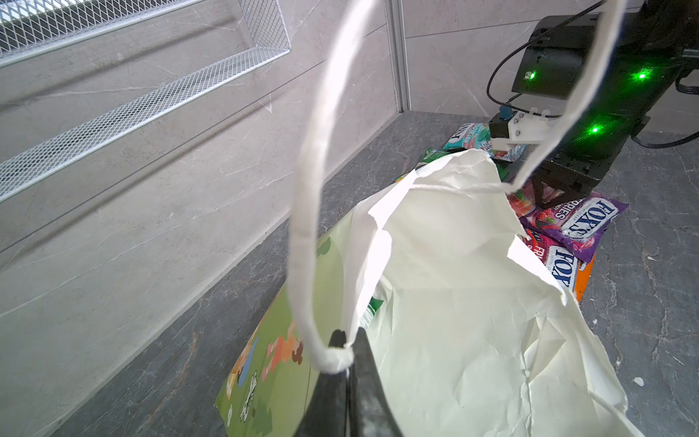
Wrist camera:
**What's the spatial distance between the point at <184, 358> and the point at <483, 380> (cm)?**
The distance is about 42 cm.

**how far is the point at <623, 184> from the point at <454, 416> in real life
Use cm.**
Approximately 44 cm.

**I need to know which is nearer the camera, the point at <483, 380> or the point at <173, 122>.**
The point at <483, 380> is closer to the camera.

**Give me the range from the camera to the point at <638, 111>. Use cm.**
I'd say 24 cm.

